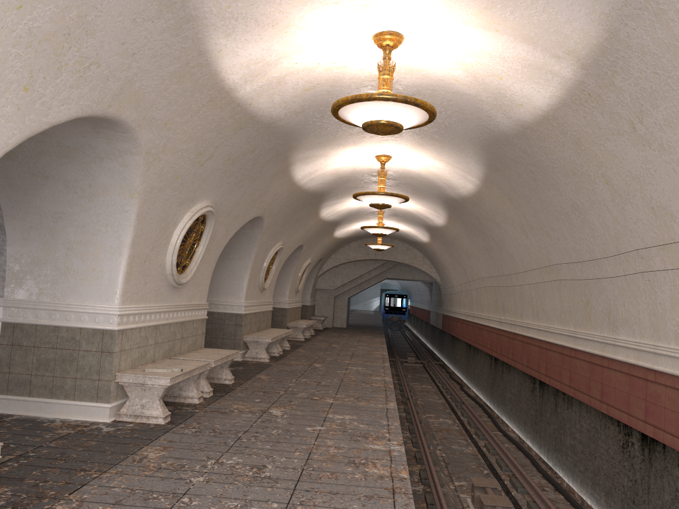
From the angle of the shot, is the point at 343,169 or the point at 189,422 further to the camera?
the point at 343,169

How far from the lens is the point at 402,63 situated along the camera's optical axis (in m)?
6.28

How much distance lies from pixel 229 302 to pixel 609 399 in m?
7.68

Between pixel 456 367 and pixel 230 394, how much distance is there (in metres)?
13.8

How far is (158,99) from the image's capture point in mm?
5157

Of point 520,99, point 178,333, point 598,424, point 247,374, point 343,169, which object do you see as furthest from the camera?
point 343,169

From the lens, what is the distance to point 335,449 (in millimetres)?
5762

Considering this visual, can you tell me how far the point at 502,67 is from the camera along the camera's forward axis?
18.7 feet

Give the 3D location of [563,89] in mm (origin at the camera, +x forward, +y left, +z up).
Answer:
(5401, -2061, 1519)

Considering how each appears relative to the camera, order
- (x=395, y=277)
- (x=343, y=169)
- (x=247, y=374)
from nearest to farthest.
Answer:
(x=247, y=374) → (x=343, y=169) → (x=395, y=277)

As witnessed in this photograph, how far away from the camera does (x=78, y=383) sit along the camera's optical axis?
6.28m

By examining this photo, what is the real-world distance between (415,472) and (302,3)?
664cm

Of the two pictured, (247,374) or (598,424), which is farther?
(247,374)

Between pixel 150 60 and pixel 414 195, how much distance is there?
31.8 feet

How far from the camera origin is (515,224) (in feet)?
32.7

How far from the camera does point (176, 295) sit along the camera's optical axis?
8113 millimetres

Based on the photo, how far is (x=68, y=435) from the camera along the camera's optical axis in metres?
5.62

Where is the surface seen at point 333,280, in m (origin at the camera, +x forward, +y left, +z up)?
(25.69, 0.28, -1.12)

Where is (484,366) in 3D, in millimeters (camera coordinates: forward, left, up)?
(15529, -3826, -2968)

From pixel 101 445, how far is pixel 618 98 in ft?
17.8

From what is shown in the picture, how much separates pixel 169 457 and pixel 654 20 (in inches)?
197

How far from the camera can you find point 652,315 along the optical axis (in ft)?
19.6
